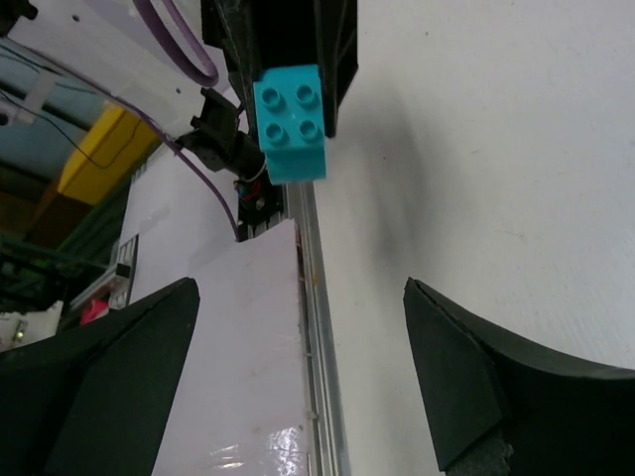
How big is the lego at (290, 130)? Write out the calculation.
Real size ~ 5.6 cm
Endpoints: (285, 68), (295, 181)
Apparent size = sqrt((295 - 285)**2 + (181 - 68)**2) = 113 px
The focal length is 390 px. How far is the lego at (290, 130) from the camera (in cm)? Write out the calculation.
Distance = focal length * real size / apparent size = 390 * 5.6 / 113 = 19.3 cm
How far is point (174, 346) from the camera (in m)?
0.126
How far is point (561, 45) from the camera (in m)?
0.348
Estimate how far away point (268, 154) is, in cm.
18.7
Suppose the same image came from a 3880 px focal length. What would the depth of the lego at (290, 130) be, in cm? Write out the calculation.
Distance = focal length * real size / apparent size = 3880 * 5.6 / 113 = 192.3 cm
